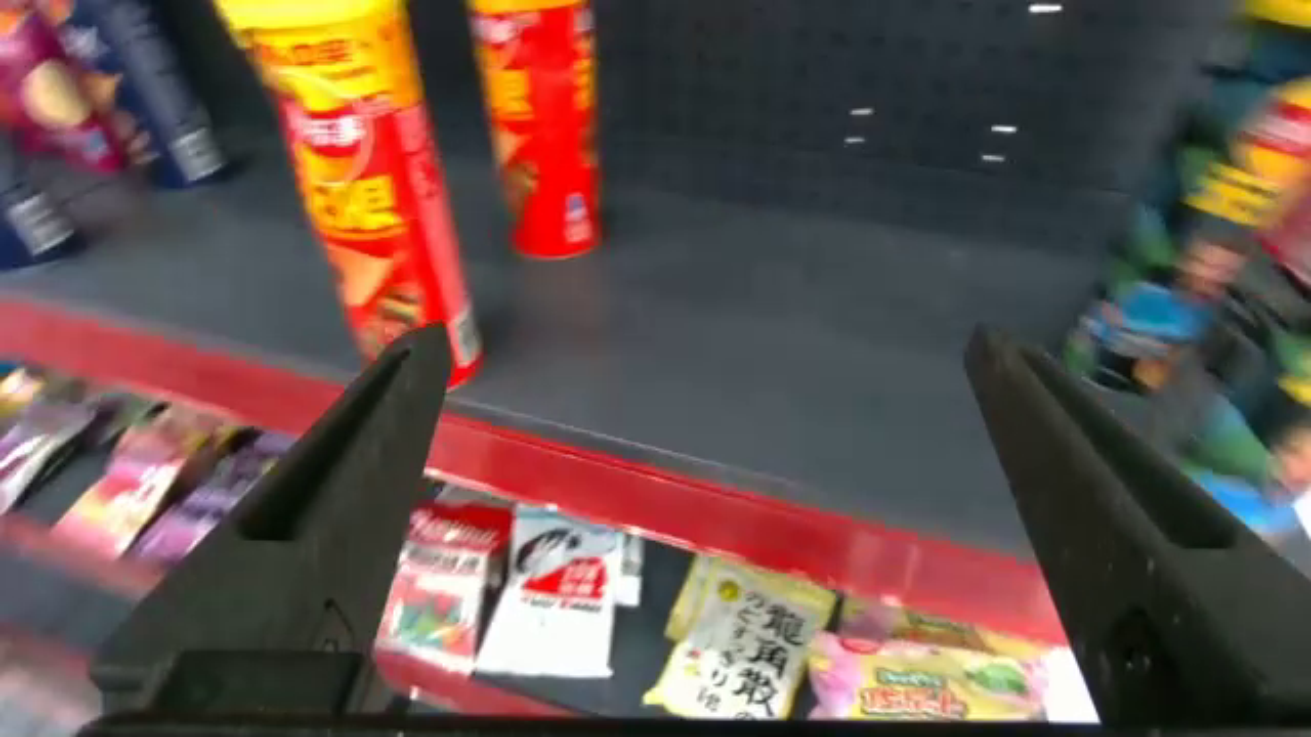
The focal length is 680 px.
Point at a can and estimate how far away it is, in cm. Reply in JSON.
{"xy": [535, 39], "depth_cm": 39.5}
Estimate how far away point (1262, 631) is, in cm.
6.7
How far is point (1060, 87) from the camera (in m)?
0.448
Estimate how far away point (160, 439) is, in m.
0.885
